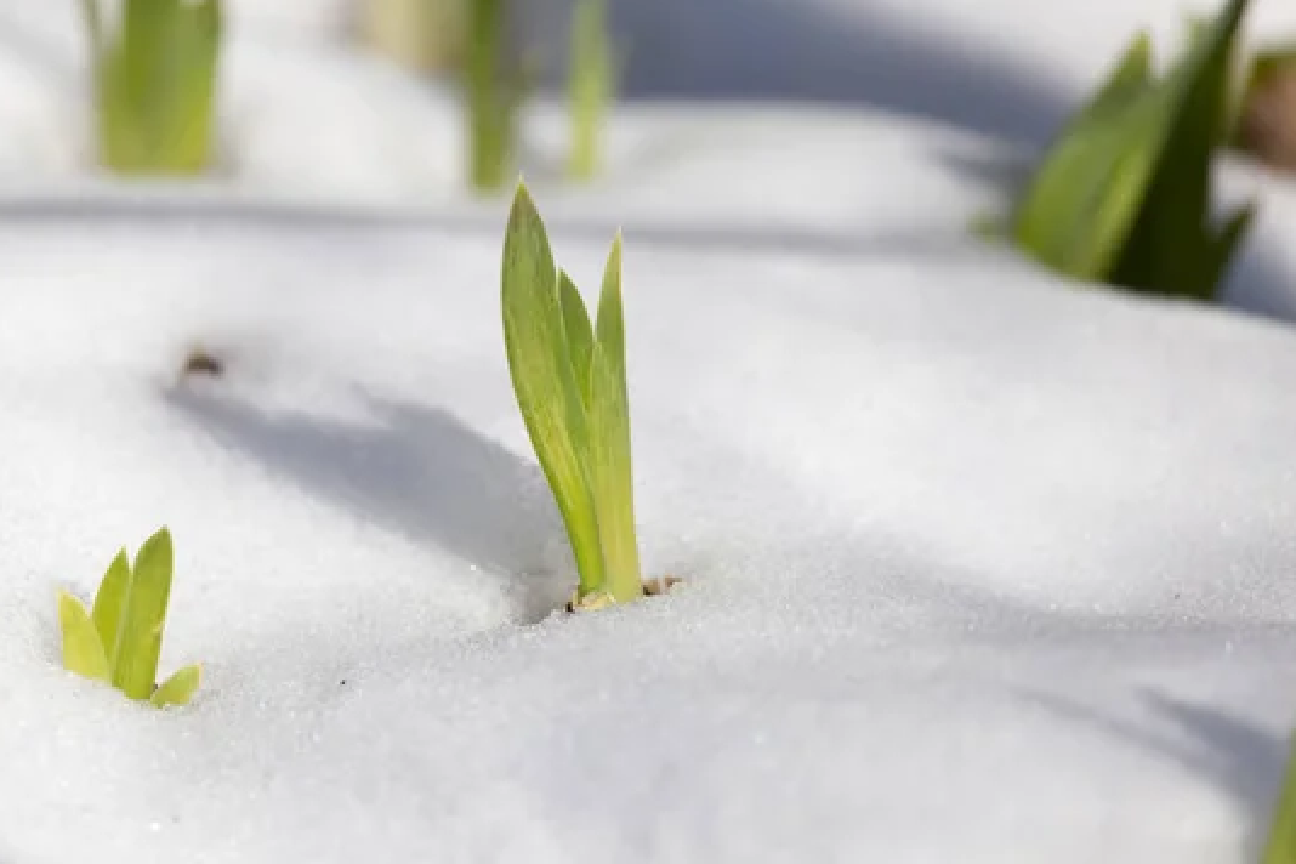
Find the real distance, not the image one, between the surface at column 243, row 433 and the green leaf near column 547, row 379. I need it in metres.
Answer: 0.10
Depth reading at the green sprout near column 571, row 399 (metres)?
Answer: 0.48
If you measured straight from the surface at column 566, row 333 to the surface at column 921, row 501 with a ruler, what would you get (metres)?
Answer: 0.10
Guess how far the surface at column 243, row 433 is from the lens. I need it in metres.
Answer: 0.55
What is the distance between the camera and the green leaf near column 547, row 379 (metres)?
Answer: 0.48
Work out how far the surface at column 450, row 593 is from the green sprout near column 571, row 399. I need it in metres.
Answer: 0.06
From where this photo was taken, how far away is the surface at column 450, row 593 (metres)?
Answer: 0.51
